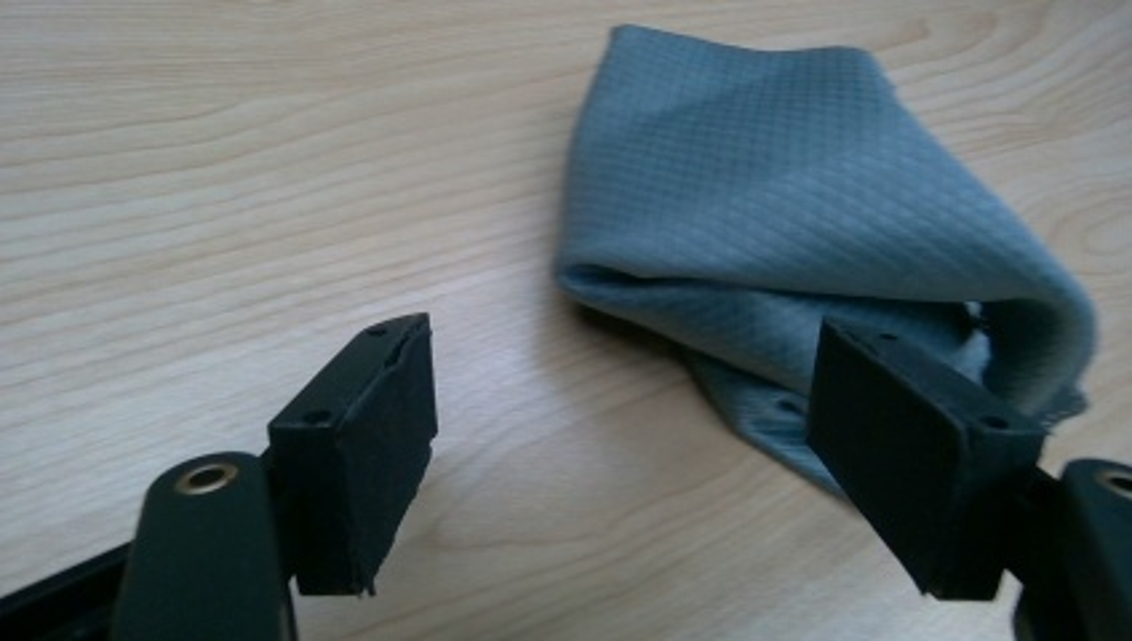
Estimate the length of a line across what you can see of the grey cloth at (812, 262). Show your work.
Actual span ≈ 7.0 cm
Edges: (706, 392), (923, 128)
Apparent span = √((923 - 706)² + (392 - 128)²) = 342 px
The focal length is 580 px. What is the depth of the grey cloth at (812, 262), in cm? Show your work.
Distance from the camera = focal length × actual span / apparent span = 580 × 7.0 / 342 = 11.9 cm
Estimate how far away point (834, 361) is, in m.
0.086
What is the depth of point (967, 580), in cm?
6.6
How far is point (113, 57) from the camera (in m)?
0.157
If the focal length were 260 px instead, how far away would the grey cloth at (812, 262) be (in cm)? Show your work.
Distance from the camera = focal length × actual span / apparent span = 260 × 7.0 / 342 = 5.3 cm
